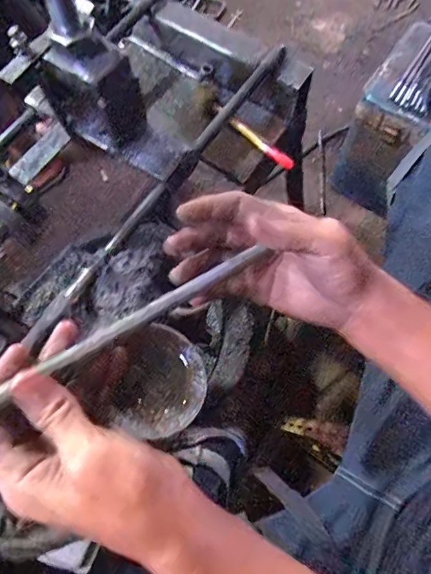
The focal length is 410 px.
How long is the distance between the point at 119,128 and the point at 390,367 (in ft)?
1.235

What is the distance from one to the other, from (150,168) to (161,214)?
53 millimetres

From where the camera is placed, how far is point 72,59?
1.279ft

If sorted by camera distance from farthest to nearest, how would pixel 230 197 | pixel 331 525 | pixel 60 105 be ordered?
pixel 60 105 → pixel 331 525 → pixel 230 197

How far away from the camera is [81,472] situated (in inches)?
8.10

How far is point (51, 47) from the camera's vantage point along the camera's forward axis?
0.390m

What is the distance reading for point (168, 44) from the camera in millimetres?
626

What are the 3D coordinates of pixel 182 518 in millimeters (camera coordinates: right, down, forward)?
(-18, 127, 225)

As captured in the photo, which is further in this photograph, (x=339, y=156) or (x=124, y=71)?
(x=339, y=156)

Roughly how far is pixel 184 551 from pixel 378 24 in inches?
72.51

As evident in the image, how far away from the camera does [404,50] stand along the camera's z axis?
1.045 metres

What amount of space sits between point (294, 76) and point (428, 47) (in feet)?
2.297

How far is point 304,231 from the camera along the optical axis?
27.5 centimetres

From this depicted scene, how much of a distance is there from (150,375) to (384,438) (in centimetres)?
26.6

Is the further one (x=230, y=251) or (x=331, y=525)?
(x=331, y=525)

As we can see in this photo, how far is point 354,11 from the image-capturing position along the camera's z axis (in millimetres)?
1470

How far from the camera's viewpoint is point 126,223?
46.4 cm

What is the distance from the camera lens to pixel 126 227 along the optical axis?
1.524ft

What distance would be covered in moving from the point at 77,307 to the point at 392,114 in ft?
2.925

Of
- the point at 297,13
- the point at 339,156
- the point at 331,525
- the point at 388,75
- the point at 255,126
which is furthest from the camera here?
the point at 297,13

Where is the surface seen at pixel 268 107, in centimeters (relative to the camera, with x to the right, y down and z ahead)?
(7.4, -25.4, 57.9)

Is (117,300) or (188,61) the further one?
(188,61)

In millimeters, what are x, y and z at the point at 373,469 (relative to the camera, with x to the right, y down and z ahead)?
(167, 193, 434)
